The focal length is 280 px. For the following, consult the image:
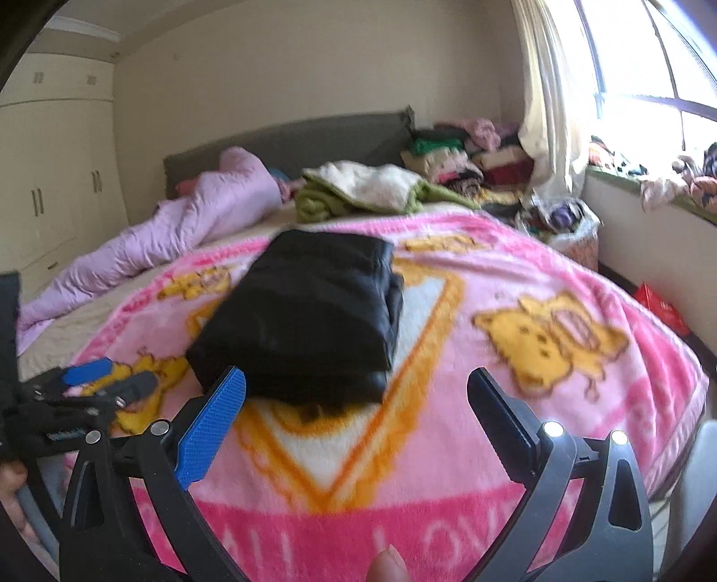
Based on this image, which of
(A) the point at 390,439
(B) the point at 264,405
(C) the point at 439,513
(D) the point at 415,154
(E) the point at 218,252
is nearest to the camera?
(C) the point at 439,513

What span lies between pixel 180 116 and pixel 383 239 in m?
2.61

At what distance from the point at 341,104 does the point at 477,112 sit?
124.0cm

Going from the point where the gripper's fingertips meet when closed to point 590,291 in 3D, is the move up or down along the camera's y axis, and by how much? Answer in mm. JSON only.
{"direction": "up", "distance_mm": 41}

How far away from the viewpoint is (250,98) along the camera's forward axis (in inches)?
69.60

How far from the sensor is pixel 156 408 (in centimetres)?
22.8

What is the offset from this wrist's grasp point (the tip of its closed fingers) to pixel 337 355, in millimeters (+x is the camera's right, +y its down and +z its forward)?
(-16, 12, 82)

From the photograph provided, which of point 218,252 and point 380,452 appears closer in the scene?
point 380,452

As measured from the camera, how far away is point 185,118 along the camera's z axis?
1.74 meters

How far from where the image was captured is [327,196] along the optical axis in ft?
3.28

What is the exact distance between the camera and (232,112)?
1.80 m

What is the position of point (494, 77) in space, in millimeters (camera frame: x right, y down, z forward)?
(1314, -2062, 1751)

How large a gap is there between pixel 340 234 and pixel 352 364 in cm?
23.6

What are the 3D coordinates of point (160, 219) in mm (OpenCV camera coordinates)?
(-777, -295, 862)

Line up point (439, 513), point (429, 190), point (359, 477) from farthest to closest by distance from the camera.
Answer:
point (429, 190)
point (359, 477)
point (439, 513)

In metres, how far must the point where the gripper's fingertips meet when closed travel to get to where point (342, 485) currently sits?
0.12

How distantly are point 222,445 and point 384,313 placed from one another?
0.625 ft

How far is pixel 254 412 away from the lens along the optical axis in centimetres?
23.6

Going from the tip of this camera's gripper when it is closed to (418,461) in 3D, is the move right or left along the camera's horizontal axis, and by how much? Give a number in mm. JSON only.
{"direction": "right", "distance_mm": 47}

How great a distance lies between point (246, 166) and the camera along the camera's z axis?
113.8cm

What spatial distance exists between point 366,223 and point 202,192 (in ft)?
2.25

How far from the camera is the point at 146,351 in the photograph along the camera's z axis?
1.111ft

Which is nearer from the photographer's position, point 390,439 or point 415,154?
point 390,439

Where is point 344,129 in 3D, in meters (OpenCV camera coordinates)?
(-0.091, -1.256, 1.835)

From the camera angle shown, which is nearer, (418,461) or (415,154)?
(418,461)

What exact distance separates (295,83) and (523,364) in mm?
2471

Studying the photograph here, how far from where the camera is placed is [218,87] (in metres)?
1.67
